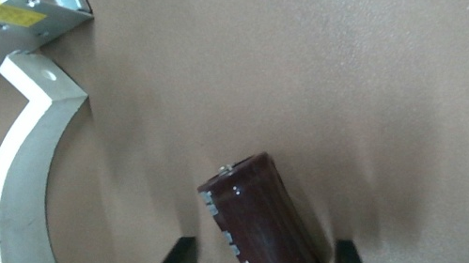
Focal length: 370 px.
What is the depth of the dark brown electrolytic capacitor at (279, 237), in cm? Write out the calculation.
Real span ≈ 2.8 cm
Opposite edges: (238, 261), (303, 225)
Span in pixels = √((303 − 238)² + (261 − 225)²) = 74 px
Depth = focal length × real span ÷ span in pixels = 370 × 2.8 ÷ 74 = 14.0 cm
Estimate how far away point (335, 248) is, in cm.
15.3
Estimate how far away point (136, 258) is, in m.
0.169
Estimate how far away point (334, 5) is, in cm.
14.2
